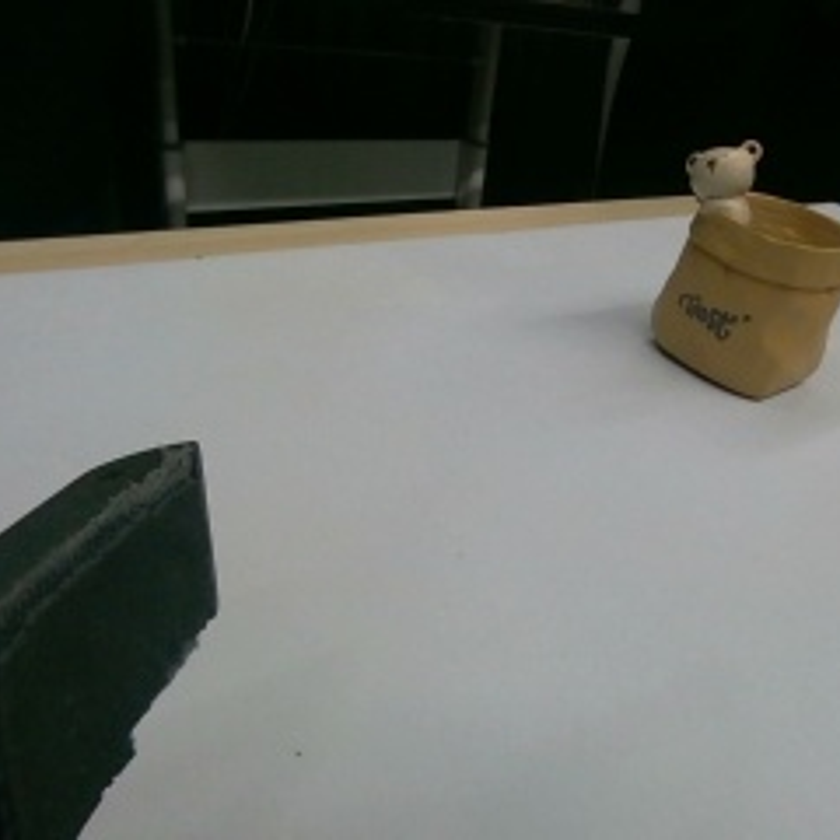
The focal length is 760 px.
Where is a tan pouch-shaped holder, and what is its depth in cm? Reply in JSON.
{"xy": [747, 302], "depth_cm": 33.8}
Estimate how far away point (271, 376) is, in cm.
30.6
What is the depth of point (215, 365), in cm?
30.5
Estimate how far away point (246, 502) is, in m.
0.24
